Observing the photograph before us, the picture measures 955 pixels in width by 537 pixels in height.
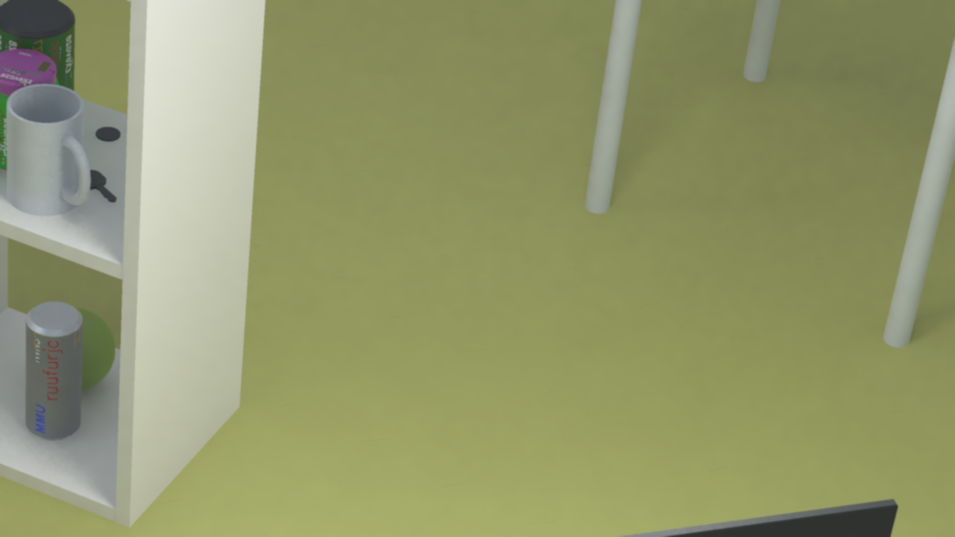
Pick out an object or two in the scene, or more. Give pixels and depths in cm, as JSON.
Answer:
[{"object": "coin", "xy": [107, 133], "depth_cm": 250.7}]

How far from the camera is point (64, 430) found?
2.572 meters

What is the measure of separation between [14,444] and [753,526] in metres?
0.985

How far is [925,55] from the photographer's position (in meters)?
3.387

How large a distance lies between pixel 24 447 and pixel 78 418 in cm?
5.9

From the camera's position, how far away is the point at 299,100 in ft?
10.337

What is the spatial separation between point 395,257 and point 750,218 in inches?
16.72

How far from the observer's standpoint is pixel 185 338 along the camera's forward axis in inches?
97.92

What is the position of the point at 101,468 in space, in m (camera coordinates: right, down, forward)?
(-0.360, 0.192, 2.553)

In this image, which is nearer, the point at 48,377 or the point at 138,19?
the point at 138,19

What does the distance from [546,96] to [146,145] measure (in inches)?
40.04

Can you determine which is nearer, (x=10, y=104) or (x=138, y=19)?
(x=138, y=19)

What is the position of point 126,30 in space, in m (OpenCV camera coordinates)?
(-0.426, -0.288, 3.239)

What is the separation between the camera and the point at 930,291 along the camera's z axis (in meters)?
2.961

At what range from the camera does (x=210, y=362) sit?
256.4 centimetres

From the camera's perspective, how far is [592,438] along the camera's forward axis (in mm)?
2691

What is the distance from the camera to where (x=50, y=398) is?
2.544m

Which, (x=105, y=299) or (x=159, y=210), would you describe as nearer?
(x=159, y=210)
